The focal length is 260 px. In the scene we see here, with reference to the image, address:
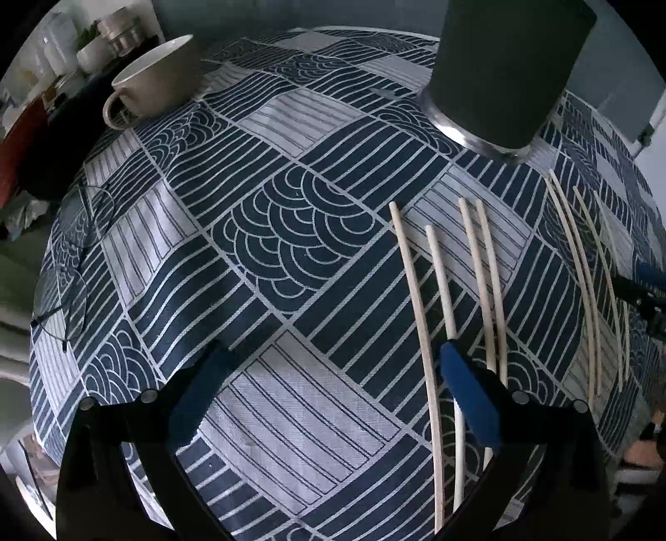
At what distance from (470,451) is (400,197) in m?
0.149

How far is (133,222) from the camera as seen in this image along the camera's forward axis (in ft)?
0.469

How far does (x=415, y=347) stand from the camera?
0.376 feet

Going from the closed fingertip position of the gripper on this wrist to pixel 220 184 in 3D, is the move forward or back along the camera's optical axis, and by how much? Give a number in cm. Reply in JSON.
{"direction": "forward", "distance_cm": 2.0}

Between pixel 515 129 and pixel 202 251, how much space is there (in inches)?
9.21

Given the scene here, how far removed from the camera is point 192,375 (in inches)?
3.05

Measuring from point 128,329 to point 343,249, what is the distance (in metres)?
0.138

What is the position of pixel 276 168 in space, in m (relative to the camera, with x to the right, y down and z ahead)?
(-0.036, -0.066, 0.154)

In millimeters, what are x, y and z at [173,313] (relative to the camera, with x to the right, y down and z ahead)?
(-87, 23, 119)

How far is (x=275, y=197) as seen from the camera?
14.5 cm

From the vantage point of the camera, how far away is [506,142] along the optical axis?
0.487ft

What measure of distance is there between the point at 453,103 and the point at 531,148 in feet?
0.317

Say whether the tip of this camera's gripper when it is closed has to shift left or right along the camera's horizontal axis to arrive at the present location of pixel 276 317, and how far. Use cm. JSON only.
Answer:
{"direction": "left", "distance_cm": 2.7}

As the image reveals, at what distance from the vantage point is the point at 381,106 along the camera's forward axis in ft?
0.589

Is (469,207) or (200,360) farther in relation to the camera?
(469,207)

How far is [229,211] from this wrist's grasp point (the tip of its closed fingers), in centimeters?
9.4

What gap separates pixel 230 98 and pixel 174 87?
6.6cm

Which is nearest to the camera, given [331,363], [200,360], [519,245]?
[200,360]

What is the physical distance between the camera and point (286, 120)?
17.3 cm

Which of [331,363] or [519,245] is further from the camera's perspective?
[519,245]

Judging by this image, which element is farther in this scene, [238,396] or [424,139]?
[424,139]

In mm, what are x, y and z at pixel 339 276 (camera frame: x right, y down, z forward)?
(4, 2, 128)

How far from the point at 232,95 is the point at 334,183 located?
0.163m

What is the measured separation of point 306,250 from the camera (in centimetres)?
13.3

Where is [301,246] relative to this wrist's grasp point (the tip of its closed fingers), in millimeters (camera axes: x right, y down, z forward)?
(-16, -48, 3)

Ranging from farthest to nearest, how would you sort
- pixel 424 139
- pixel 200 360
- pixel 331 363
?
pixel 424 139, pixel 331 363, pixel 200 360

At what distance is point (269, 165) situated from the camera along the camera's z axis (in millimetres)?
155
